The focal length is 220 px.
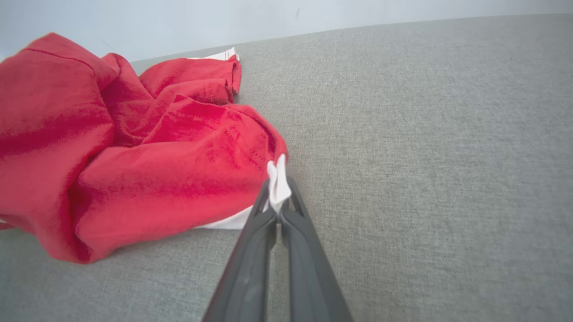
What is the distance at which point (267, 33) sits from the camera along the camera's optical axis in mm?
530

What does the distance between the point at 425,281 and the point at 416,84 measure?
15.7cm

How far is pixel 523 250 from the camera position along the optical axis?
9.6 cm

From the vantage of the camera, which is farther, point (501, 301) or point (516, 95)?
point (516, 95)

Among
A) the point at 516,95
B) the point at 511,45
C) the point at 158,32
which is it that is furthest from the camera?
the point at 158,32

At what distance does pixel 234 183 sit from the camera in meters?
0.13

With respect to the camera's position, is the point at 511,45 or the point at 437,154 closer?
the point at 437,154

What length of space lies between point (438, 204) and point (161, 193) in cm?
15.9

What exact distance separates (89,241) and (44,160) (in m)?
0.06

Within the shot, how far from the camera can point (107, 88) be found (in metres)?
0.20

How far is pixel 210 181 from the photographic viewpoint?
130mm

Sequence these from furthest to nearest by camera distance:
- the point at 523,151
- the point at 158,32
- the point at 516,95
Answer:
the point at 158,32, the point at 516,95, the point at 523,151

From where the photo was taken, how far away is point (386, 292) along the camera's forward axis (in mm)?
99

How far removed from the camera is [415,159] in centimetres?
13.4

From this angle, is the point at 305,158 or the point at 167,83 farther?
the point at 167,83

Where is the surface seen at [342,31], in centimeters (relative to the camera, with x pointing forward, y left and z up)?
(32.0, -7.8, 21.8)

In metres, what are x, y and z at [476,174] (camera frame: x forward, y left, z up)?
(0.121, -0.106, 0.003)

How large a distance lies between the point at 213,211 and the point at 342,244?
0.08m

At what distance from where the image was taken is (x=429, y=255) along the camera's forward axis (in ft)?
0.34

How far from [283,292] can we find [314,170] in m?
0.07

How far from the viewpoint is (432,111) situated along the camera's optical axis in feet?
0.51

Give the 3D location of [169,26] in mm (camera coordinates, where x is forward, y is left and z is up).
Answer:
(559, 315, 401)

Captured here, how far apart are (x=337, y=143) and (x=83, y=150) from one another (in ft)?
0.57
